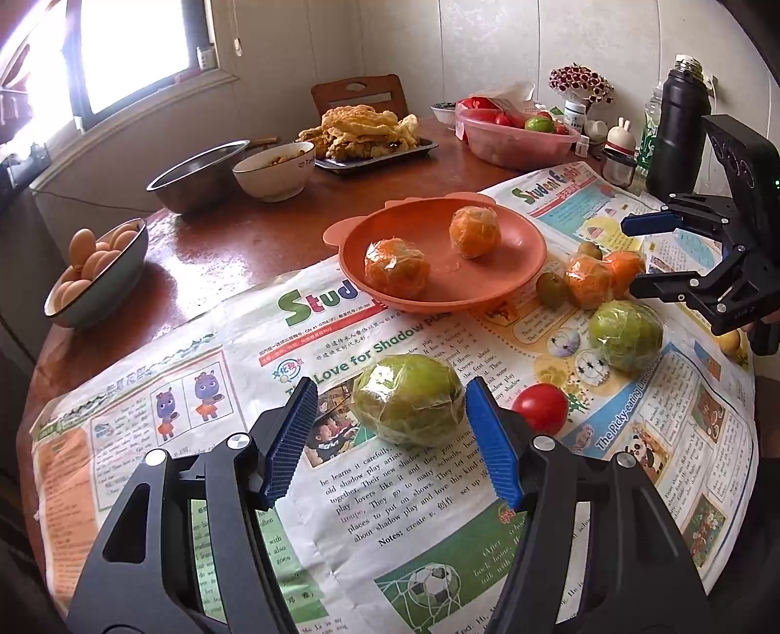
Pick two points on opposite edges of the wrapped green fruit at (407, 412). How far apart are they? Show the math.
True size ≈ 4.0 cm
Edges: (405, 445), (411, 354)
Apparent size = √((411 - 405)² + (445 - 354)²) = 91 px
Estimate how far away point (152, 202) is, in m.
0.809
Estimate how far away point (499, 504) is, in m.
0.109
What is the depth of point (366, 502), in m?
0.115
